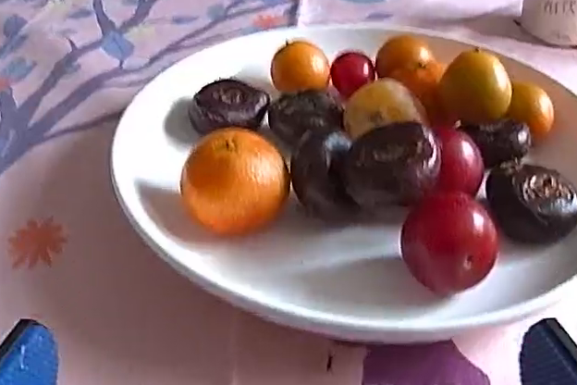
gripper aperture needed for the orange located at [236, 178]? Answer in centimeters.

4.5 centimeters

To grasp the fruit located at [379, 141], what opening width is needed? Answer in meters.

0.040 meters

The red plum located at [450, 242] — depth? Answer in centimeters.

20.4 centimeters

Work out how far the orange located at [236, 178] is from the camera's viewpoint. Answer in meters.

0.229 meters

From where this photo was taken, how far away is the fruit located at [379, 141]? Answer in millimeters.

229 millimeters

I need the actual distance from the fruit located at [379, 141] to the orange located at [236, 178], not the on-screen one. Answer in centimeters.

6.0 centimeters

